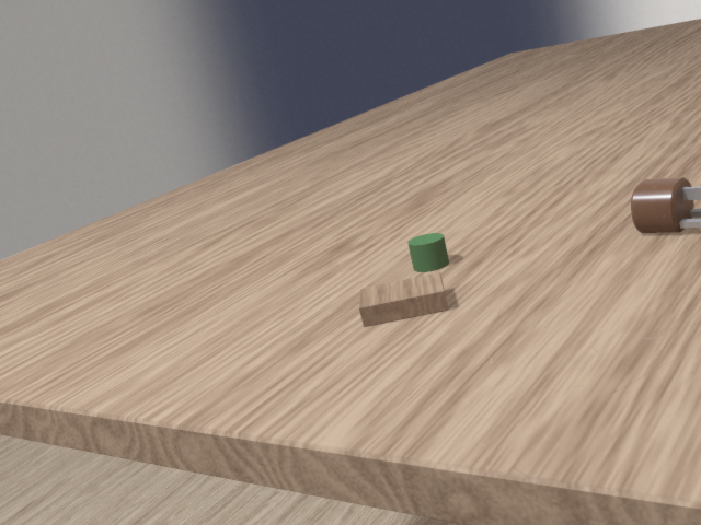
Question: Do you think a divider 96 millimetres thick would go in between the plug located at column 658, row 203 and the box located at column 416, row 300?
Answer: yes

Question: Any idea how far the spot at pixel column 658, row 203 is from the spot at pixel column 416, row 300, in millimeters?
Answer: 175

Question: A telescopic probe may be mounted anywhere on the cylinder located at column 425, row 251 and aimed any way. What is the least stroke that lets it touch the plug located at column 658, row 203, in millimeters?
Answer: 129

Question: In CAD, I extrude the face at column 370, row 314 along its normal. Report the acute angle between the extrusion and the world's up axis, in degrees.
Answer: 90

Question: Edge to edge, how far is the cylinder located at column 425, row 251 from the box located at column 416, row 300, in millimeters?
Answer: 48

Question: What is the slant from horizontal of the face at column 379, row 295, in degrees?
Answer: 0

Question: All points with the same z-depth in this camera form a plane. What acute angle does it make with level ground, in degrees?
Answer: 74

